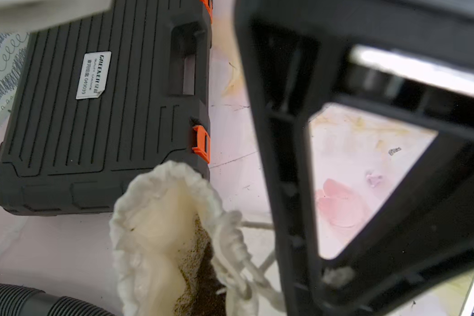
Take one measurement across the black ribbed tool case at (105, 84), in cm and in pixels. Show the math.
True size ≈ 27.0 cm
Edge pixels: (18, 83), (207, 86)
Size in pixels = √((207 − 18)² + (86 − 83)²) = 189 px
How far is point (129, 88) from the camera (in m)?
0.41
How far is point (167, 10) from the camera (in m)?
0.44
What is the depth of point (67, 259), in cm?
42.9
